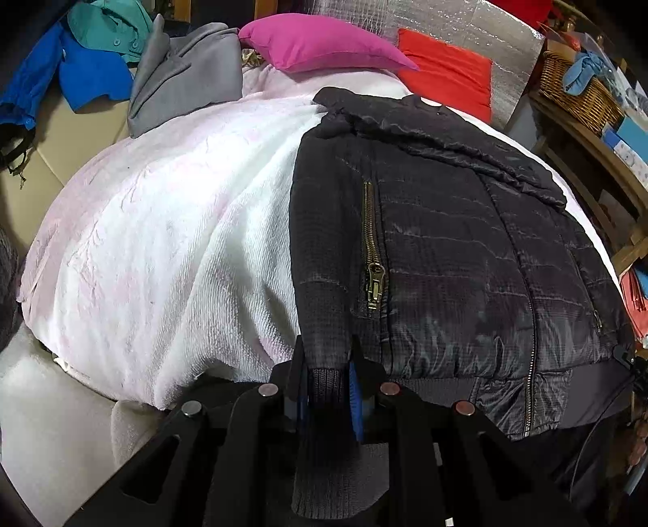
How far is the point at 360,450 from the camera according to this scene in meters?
0.10

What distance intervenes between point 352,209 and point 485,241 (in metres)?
0.13

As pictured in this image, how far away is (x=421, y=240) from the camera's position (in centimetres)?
17.8

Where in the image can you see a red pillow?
[446, 75]

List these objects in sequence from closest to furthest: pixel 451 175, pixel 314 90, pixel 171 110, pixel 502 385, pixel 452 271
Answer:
1. pixel 502 385
2. pixel 452 271
3. pixel 451 175
4. pixel 171 110
5. pixel 314 90

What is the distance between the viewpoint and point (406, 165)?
0.834 ft

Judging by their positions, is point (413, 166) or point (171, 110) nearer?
point (413, 166)

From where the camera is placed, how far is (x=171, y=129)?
33.2cm

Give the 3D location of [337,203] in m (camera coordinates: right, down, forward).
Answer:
(0.010, -0.054, 0.176)

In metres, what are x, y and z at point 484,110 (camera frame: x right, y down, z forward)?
(0.595, -0.621, 0.624)

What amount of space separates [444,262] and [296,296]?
110 millimetres

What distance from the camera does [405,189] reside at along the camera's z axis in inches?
8.71

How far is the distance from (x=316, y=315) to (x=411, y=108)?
0.40 metres

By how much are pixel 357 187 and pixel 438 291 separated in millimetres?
113

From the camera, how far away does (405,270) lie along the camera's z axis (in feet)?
0.52

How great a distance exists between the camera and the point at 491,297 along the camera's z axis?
151 mm

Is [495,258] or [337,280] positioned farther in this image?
[495,258]

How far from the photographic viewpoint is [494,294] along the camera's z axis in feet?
0.50

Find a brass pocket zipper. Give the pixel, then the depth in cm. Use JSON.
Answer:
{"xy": [371, 247], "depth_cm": 16.7}

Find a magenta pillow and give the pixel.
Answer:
[324,43]

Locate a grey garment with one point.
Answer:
(182, 77)

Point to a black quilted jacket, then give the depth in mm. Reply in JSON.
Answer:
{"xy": [454, 260], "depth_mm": 169}
